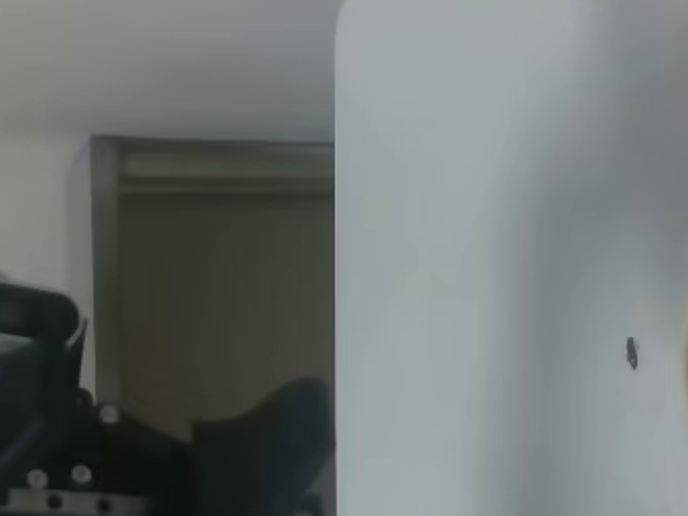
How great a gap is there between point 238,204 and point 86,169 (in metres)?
0.137

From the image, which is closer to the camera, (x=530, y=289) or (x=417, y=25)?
(x=530, y=289)

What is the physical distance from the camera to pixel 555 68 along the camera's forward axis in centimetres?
50.7

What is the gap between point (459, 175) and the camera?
0.606 metres

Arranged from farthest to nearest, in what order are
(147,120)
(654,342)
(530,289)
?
(147,120) > (530,289) > (654,342)

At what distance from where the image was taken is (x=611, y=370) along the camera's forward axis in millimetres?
460

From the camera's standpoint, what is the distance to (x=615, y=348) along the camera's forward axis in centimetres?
45.7

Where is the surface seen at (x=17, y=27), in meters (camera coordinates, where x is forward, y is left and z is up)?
(0.816, 0.212, 0.149)

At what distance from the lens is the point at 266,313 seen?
1.123m

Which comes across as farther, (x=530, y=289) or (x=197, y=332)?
(x=197, y=332)

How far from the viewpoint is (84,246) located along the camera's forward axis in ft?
3.579

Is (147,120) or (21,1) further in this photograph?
(147,120)

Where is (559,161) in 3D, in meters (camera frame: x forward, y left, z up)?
(0.503, -0.087, 0.039)

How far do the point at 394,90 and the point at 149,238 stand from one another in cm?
45.2

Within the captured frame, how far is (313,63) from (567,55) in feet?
1.434

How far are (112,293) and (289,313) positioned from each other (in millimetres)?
160

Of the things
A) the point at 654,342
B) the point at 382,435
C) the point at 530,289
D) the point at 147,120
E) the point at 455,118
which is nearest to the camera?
the point at 654,342

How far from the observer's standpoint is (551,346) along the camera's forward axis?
1.667 ft

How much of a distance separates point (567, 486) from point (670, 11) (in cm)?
18.9

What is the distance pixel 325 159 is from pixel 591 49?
0.666 m

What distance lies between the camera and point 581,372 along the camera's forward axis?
48.3 cm

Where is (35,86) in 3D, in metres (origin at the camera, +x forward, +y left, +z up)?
(0.942, 0.232, 0.128)

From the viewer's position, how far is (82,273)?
1.096 metres
